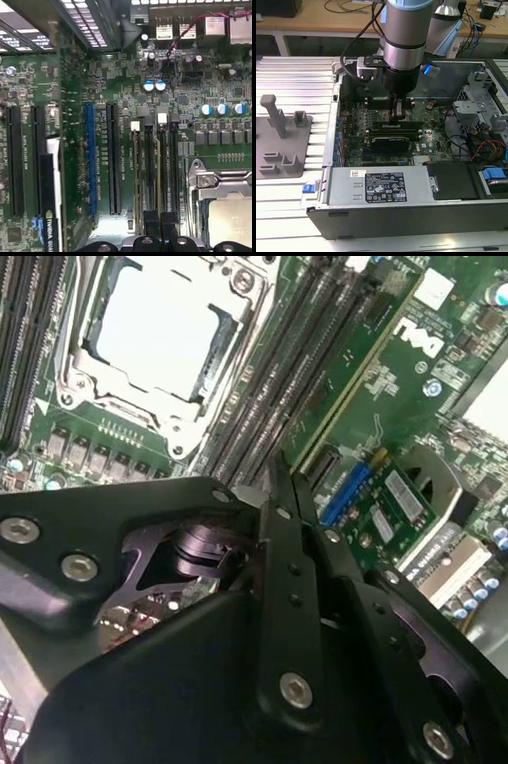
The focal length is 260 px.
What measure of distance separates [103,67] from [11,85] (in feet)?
0.26

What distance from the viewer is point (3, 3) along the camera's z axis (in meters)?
0.13

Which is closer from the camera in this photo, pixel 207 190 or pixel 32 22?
pixel 32 22

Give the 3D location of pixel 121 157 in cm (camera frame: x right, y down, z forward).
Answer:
(-0.4, 2.6, 21.6)

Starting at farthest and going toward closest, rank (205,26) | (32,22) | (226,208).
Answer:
(226,208) → (205,26) → (32,22)

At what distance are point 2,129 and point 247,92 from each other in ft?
0.67

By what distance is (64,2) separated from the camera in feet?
0.41

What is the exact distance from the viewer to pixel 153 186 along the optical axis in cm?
21.3

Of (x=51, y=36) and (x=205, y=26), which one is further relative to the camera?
(x=205, y=26)

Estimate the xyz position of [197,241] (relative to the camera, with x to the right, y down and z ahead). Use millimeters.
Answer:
(32, 52, 115)

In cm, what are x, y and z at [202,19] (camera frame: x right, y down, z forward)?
(5.6, -7.8, 18.7)

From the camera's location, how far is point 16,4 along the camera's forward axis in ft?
0.41

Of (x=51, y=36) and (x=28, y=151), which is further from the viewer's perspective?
(x=28, y=151)

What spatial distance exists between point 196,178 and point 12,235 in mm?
160

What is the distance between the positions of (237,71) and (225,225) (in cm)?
12.5

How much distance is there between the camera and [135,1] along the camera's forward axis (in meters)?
0.17

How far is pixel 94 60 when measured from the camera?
0.715 feet

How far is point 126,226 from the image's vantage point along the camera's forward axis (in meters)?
0.22

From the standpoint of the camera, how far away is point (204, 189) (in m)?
0.21

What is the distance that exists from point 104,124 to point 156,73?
0.06 m

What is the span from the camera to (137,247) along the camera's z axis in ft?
0.35

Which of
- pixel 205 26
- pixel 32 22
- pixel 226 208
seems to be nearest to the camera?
pixel 32 22

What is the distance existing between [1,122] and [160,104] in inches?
5.22
